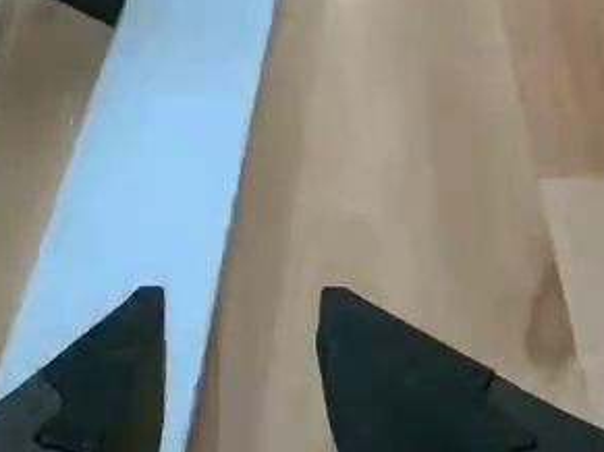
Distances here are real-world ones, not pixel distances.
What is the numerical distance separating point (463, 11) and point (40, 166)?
0.151m

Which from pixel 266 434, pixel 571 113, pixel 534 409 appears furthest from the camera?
pixel 571 113

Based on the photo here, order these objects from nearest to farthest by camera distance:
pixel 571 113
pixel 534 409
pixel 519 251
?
1. pixel 534 409
2. pixel 519 251
3. pixel 571 113

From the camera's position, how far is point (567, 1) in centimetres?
23.6

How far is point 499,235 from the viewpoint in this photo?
0.195 m

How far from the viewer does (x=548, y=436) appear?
2.62 inches

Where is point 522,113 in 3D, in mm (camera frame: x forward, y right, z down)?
(215, 64, -34)

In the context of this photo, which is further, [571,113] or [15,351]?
[571,113]

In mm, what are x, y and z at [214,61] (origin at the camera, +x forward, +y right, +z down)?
(229, -30, -57)

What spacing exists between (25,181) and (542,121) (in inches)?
6.31

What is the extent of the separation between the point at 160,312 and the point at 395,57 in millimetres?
157

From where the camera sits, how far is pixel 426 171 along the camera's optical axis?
8.08 inches

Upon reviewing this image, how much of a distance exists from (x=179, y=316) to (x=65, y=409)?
0.121m

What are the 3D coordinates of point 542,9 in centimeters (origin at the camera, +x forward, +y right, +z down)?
(23.5, 7.7, -7.1)

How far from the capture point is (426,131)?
0.697 feet

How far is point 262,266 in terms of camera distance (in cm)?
19.2

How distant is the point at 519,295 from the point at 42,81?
0.169 metres

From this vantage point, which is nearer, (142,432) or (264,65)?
(142,432)

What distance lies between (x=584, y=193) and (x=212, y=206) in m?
0.103

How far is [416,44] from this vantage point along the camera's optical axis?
0.230 metres

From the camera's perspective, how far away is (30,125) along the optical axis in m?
0.219

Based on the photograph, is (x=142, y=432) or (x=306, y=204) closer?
(x=142, y=432)

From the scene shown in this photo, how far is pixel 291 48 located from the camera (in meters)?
0.231
